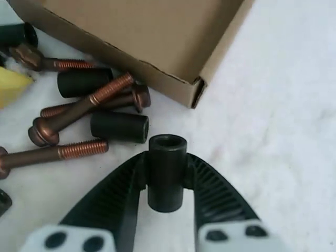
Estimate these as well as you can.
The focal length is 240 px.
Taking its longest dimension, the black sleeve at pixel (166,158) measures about 4.2 cm.
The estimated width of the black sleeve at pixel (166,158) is 1.9 cm.
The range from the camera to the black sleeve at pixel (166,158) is 11.7 cm.
